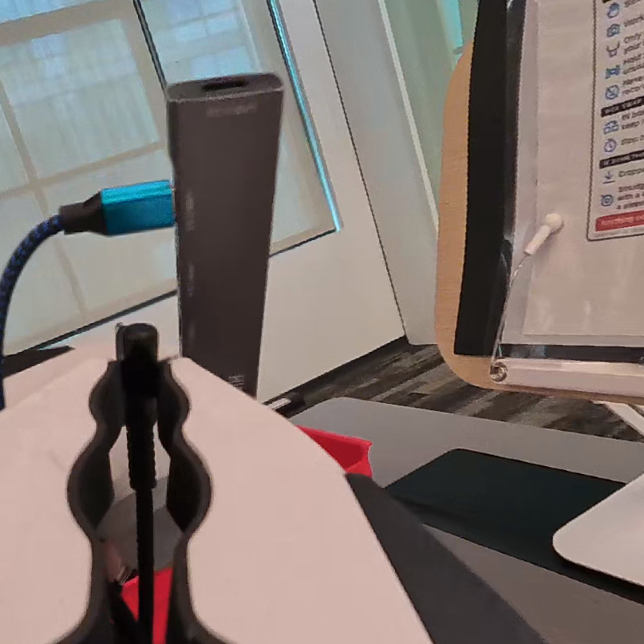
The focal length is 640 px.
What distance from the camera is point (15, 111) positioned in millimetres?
2808

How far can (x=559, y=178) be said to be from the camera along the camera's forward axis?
0.432 metres

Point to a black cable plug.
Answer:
[138,348]

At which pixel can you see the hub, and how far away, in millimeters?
[224, 231], 142 millimeters

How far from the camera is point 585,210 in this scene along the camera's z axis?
16.42 inches

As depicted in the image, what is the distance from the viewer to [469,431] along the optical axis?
70.3 cm

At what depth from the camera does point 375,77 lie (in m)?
3.531

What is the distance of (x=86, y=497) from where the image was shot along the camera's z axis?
0.089 metres

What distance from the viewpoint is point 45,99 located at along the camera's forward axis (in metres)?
2.889

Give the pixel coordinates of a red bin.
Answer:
(337,447)
